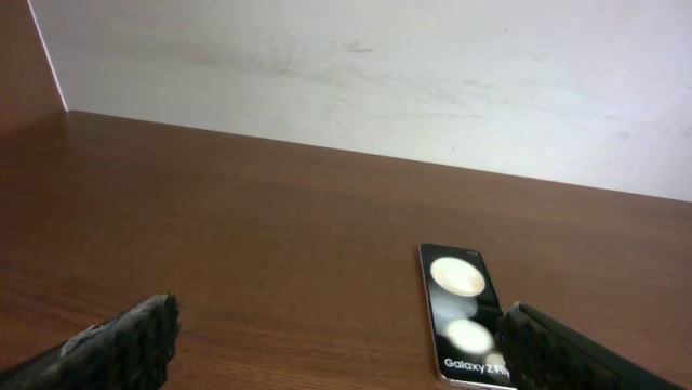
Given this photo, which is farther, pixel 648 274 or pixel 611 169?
pixel 611 169

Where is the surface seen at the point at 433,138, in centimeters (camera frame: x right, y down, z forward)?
(14.9, -9.9, 60.6)

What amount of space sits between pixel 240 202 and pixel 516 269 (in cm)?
33.9

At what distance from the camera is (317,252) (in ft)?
1.25

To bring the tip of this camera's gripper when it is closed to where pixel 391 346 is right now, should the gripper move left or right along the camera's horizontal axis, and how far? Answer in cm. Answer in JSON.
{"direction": "right", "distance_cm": 3.8}

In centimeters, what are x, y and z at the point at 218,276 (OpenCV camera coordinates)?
(-12.1, 7.7, 33.3)

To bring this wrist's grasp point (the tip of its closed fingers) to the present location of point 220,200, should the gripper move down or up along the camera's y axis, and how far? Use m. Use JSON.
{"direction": "up", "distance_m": 0.027}

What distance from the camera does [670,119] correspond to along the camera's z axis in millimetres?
552

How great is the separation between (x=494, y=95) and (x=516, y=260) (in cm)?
28.3

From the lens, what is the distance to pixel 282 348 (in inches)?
10.87

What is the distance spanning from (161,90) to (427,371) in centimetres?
60.4

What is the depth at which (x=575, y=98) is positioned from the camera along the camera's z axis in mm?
551

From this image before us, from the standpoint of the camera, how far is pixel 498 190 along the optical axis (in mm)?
566

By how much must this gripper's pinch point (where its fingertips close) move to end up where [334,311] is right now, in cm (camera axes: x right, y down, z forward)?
(-1.0, 6.9, 21.8)

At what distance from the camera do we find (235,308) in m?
0.30

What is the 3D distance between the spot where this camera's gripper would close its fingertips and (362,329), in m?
0.22

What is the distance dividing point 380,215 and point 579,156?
0.39m

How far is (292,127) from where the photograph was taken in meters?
0.62

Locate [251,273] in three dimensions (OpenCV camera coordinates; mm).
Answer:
(-93, 76, 342)

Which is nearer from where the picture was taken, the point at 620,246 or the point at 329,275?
the point at 329,275

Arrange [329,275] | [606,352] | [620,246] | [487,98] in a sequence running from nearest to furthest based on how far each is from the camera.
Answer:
1. [606,352]
2. [329,275]
3. [620,246]
4. [487,98]

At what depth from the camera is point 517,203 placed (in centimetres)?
53.6

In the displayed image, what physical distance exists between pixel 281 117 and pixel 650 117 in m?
0.60

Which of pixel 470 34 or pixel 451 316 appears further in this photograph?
pixel 470 34

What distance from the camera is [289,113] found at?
1.996ft

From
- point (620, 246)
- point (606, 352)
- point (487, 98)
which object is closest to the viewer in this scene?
point (606, 352)
